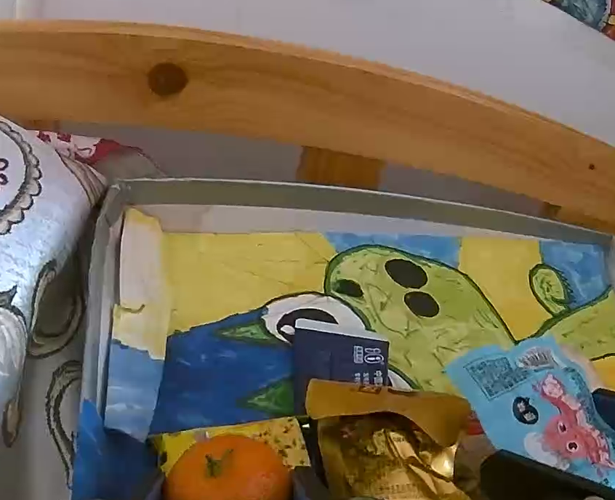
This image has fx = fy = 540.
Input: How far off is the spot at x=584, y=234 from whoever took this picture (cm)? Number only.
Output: 36.0
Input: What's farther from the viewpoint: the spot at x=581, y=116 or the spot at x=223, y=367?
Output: spot at x=581, y=116
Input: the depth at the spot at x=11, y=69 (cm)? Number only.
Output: 24.0
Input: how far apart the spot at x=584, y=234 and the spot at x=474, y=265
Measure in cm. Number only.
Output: 10.9
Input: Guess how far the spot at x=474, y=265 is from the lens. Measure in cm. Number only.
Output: 32.6
